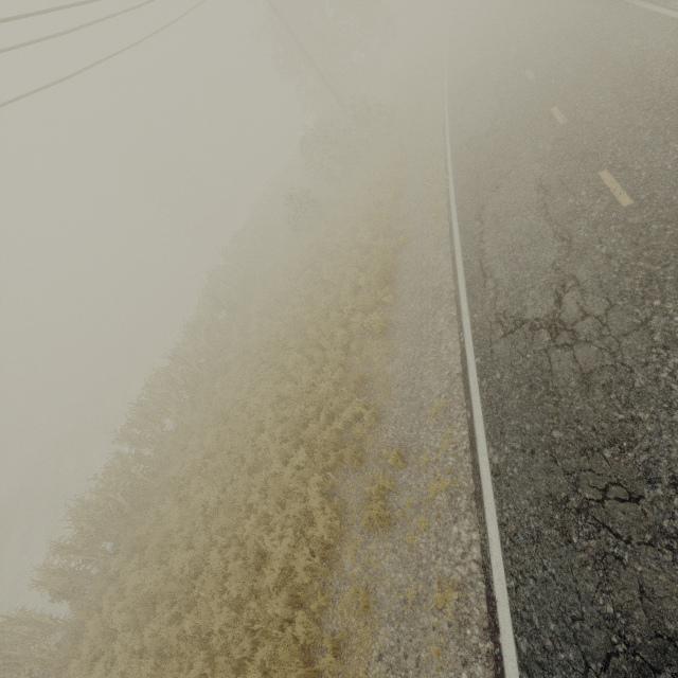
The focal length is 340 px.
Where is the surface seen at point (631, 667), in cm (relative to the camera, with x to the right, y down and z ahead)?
(308, 346, 357)

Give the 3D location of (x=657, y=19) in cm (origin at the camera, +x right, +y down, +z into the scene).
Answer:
(1015, -1018, 1080)

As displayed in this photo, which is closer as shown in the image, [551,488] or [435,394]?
[551,488]

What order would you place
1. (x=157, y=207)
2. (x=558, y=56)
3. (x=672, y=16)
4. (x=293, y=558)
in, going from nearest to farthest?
(x=293, y=558), (x=672, y=16), (x=558, y=56), (x=157, y=207)

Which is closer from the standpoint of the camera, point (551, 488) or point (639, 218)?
point (551, 488)

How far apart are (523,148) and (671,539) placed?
36.6 ft

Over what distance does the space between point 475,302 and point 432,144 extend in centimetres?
1237

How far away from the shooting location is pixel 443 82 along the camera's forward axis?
21969 millimetres

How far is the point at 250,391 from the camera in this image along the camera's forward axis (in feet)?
42.0

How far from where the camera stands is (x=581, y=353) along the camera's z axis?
5855 millimetres

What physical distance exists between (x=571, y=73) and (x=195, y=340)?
19041 millimetres

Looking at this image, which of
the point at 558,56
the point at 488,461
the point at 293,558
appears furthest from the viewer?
the point at 558,56

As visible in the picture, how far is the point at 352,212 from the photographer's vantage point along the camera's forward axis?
56.9 feet

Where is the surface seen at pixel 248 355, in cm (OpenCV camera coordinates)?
(-402, 73, 1504)

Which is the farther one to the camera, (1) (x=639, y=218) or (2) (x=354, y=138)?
(2) (x=354, y=138)

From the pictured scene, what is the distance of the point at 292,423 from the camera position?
31.4 ft

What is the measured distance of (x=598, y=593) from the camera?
4047 millimetres

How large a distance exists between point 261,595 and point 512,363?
287 inches

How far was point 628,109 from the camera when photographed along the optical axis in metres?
8.89

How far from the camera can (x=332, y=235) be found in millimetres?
17688

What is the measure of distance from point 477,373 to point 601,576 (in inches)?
144

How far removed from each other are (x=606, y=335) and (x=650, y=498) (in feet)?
8.66

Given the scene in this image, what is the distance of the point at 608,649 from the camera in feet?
12.3
